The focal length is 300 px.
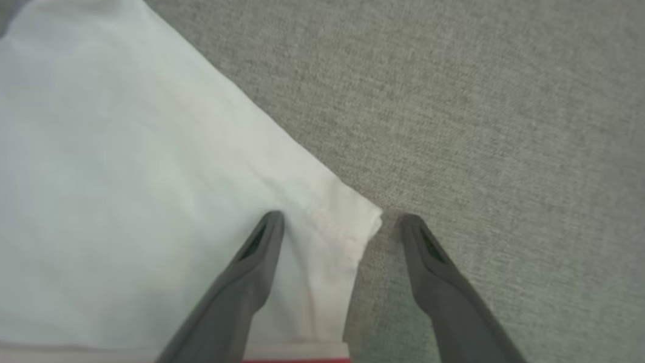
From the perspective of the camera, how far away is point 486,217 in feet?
0.313

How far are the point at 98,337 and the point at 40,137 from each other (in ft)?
0.204

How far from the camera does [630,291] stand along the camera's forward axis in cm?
10.1

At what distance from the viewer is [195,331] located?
6.3cm

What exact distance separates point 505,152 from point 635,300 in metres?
0.077

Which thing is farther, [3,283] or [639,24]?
[639,24]

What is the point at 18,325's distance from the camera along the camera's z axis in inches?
3.33

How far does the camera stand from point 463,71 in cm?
9.8

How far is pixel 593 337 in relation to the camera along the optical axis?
0.323ft

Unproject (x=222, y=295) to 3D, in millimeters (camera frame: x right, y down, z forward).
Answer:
(-24, 28, 72)

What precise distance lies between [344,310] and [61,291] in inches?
3.29

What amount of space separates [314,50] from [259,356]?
0.313ft

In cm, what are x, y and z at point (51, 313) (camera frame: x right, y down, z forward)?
(-8.0, 3.9, 8.5)

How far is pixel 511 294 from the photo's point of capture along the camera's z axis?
0.096 meters

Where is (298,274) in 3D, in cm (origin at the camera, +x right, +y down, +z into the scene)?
(-0.7, 2.8, 8.9)

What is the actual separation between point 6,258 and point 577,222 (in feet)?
0.604

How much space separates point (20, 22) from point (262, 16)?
0.075 metres

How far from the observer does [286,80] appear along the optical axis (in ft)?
0.304

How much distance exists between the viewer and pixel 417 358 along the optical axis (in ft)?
0.300

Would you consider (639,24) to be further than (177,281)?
Yes
